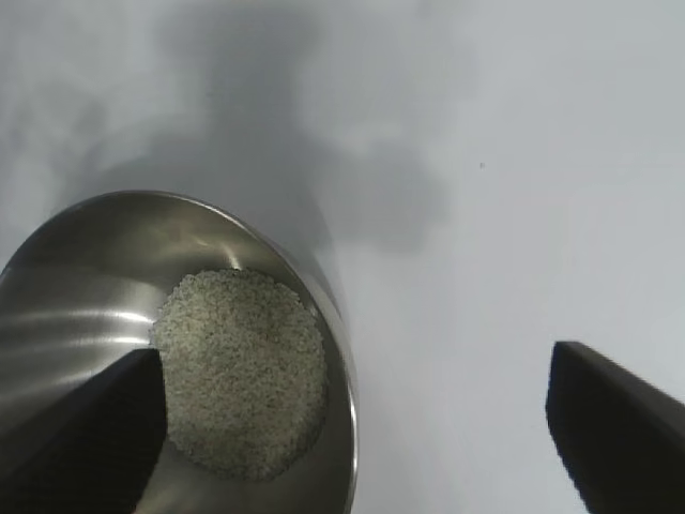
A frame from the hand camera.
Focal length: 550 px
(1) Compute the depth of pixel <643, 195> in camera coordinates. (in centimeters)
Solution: Approx. 25.4 cm.
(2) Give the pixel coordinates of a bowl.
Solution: <63, 280>
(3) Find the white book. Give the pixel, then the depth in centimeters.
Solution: I can't spot any white book.
